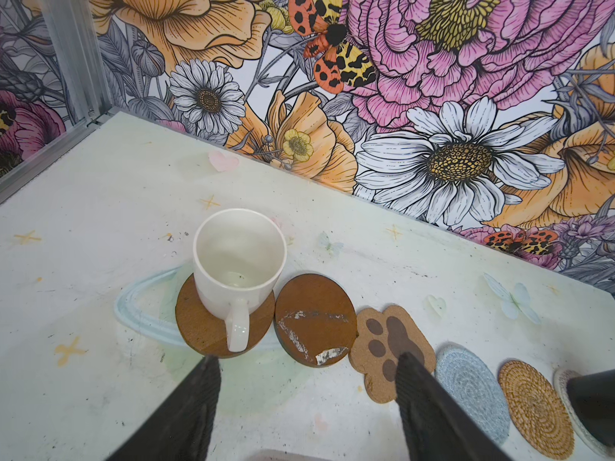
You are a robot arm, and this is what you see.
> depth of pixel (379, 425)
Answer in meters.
Estimated at 0.292 m.
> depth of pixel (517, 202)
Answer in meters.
Estimated at 0.501 m.
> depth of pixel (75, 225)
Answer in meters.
Estimated at 0.311 m.
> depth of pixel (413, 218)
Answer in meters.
Estimated at 0.561 m.
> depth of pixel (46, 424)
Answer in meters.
Estimated at 0.216 m.
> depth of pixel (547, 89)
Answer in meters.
Estimated at 0.360 m.
